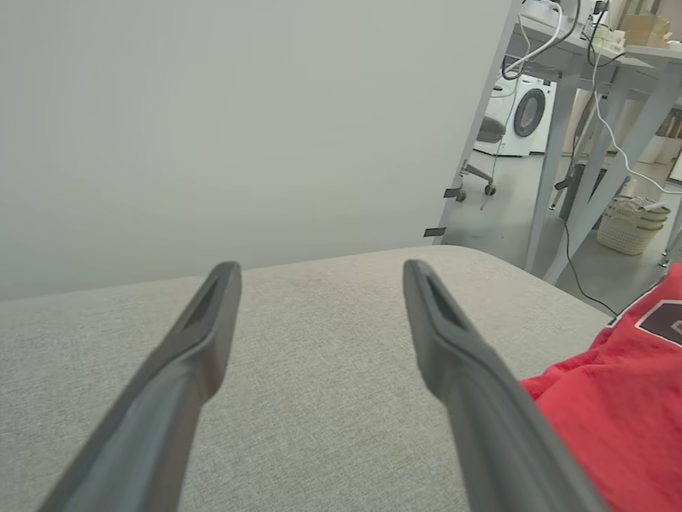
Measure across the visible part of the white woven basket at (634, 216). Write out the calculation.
Real size ≈ 26.7 cm
Opposite edges: (620, 251), (643, 198)
Apparent size = √((643 − 620)² + (251 − 198)²) = 58 px
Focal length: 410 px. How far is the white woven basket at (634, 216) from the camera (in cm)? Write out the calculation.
Distance from the camera = focal length × real size / apparent size = 410 × 26.7 / 58 = 188.7 cm
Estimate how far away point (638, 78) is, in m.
1.00
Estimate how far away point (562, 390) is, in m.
0.29
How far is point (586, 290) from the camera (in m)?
1.56
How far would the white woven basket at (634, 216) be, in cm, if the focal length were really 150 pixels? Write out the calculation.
Distance from the camera = focal length × real size / apparent size = 150 × 26.7 / 58 = 69.1 cm
